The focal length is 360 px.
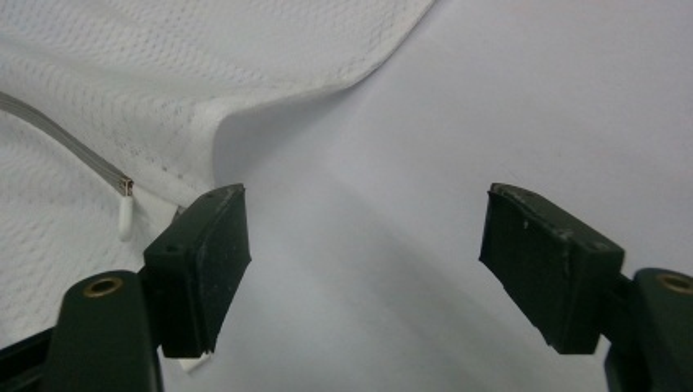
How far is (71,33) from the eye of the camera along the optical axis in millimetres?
240

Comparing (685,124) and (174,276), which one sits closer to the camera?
(174,276)

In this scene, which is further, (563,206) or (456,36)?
(456,36)

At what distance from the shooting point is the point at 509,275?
90 mm

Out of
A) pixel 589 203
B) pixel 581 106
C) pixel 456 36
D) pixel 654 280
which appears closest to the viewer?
pixel 654 280

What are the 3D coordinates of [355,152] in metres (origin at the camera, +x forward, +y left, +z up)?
(0.172, -0.005, 0.021)

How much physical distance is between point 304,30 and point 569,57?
0.15m

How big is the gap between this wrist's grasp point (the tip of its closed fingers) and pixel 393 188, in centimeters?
5.1

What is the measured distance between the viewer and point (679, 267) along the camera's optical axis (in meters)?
0.13

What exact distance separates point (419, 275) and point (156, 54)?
205 millimetres

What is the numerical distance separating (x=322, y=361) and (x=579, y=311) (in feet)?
0.29

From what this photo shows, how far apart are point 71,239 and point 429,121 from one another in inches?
6.97

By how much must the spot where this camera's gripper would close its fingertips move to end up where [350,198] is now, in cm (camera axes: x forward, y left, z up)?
(4.8, 0.7, 0.5)

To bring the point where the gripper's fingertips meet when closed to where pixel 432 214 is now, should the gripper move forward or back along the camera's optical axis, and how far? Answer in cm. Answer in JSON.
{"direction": "forward", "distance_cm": 4.0}

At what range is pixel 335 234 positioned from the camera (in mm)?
153

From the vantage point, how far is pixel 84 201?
0.558 feet

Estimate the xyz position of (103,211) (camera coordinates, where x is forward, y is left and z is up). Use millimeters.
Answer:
(167, 114, -8)

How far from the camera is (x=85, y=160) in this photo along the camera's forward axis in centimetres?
18.2

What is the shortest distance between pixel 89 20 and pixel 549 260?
309mm

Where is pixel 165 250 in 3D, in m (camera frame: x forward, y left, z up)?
(0.067, 0.034, -0.011)

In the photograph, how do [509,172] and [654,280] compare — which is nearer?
[654,280]

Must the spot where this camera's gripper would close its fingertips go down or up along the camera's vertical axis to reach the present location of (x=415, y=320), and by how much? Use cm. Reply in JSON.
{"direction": "down", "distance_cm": 4.0}

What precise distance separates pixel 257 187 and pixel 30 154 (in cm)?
13.2

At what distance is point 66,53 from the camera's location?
230 mm

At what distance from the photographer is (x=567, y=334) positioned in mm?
72

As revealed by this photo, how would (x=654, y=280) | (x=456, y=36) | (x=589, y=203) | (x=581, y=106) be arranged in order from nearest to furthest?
(x=654, y=280) → (x=589, y=203) → (x=581, y=106) → (x=456, y=36)

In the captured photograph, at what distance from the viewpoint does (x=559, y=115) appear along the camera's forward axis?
0.555 feet
